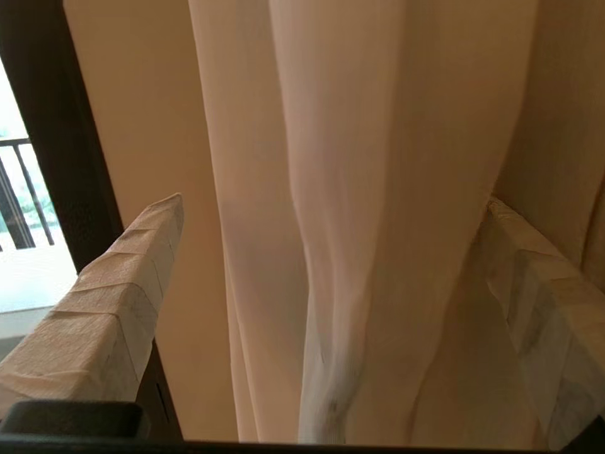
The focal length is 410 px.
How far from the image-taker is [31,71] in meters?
0.340

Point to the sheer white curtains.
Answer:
(334, 188)

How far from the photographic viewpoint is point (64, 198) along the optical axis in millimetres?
393

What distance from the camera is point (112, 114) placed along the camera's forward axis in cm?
35.3

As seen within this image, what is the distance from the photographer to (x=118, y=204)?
396 mm

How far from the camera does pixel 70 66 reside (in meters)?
0.339
